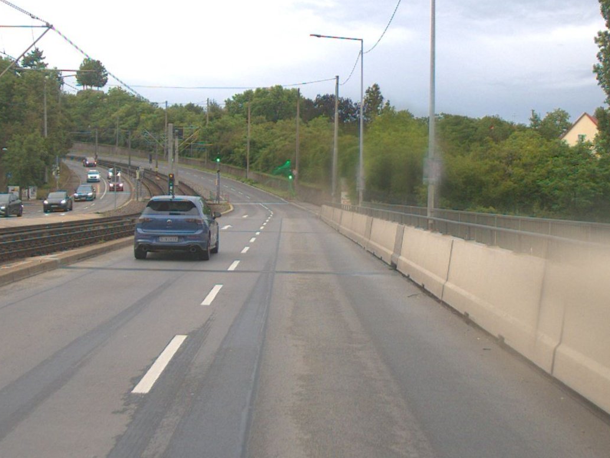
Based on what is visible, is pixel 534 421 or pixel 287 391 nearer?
pixel 534 421

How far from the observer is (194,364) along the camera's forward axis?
8.76m

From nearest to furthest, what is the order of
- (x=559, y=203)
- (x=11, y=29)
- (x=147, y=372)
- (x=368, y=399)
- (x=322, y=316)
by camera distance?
(x=368, y=399), (x=147, y=372), (x=322, y=316), (x=11, y=29), (x=559, y=203)

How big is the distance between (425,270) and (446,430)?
34.7ft

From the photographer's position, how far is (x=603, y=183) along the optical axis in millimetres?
65723

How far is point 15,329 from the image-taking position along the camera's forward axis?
10.8 m

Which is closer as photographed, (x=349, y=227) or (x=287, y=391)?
(x=287, y=391)

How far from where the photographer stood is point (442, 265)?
15.3 metres

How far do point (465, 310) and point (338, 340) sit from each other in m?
3.02

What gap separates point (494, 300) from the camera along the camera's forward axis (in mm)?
11365

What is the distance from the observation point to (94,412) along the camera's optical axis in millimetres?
6782

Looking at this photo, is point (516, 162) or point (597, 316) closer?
point (597, 316)

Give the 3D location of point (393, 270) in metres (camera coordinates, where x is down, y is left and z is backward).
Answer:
(0.84, -1.89, -20.31)

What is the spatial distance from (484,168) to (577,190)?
8.49 m

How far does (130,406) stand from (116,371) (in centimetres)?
140

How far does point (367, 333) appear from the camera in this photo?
36.4ft

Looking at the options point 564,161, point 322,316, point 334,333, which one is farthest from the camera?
point 564,161

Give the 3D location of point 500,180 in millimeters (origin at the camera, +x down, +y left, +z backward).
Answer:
(-3446, -14725, -71562)

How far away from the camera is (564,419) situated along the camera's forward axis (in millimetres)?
6951

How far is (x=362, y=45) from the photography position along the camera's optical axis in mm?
58557

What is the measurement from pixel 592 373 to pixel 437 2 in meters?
23.6

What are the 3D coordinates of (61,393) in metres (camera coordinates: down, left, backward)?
(1.21, 1.88, -7.39)

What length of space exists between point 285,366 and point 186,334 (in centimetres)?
219
